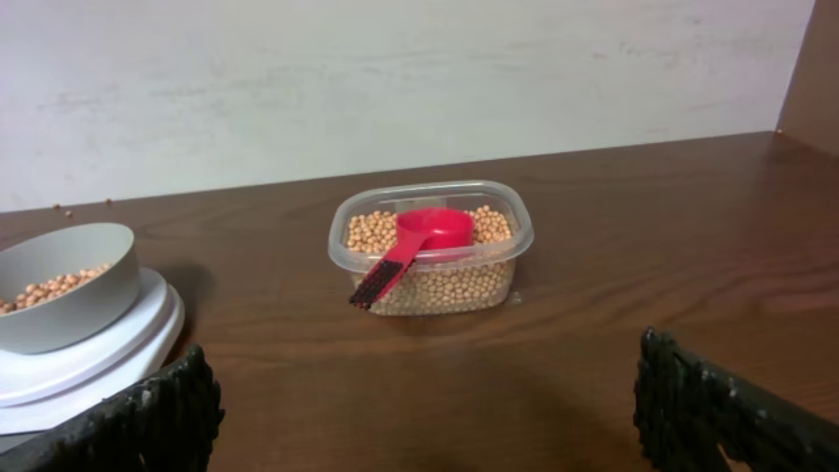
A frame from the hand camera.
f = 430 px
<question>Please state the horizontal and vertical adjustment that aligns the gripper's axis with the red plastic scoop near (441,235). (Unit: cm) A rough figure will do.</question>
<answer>Right 2 cm / down 6 cm.</answer>
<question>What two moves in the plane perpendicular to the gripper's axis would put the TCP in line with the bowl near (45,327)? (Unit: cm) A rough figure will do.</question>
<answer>Left 25 cm / down 10 cm.</answer>
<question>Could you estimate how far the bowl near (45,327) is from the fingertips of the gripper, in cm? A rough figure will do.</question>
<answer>About 31 cm.</answer>
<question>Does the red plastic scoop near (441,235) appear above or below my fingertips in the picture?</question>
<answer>Above.</answer>
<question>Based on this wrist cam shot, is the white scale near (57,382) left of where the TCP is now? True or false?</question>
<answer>True.</answer>
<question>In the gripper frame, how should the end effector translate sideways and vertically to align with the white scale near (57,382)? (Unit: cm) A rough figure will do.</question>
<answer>Left 24 cm / down 13 cm.</answer>
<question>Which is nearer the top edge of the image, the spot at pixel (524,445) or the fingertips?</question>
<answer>The fingertips.</answer>
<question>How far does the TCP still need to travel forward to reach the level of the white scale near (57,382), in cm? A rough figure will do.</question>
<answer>About 14 cm.</answer>
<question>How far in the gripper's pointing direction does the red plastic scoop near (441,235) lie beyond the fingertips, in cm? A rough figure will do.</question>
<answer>About 22 cm.</answer>
